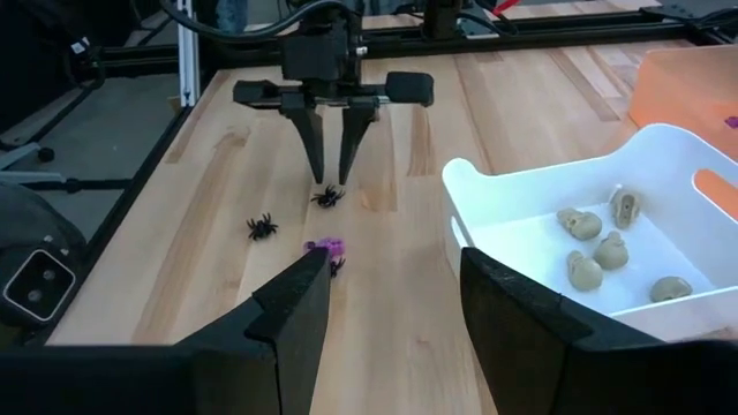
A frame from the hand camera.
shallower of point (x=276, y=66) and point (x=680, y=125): point (x=680, y=125)
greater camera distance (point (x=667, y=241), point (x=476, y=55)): point (x=476, y=55)
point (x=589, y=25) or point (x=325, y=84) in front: point (x=325, y=84)
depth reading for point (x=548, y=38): 566 millimeters
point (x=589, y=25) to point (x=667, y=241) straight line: 440 millimeters
